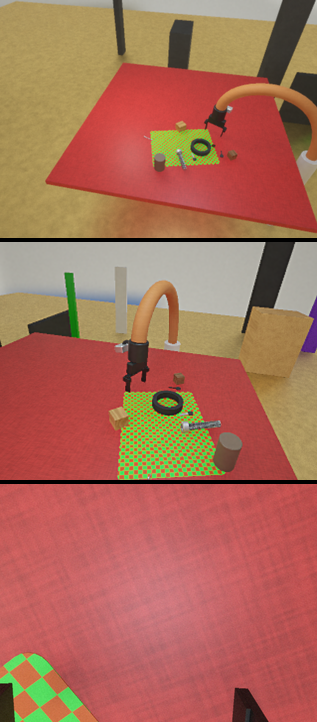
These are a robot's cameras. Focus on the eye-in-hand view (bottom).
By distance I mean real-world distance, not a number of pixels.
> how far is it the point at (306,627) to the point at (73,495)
4.2 in.
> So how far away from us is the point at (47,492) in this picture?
4.9 in.
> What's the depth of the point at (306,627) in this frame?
5.2 in.
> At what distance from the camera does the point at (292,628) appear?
5.2 in.
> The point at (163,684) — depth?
5.5 in.
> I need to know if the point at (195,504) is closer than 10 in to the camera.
Yes.
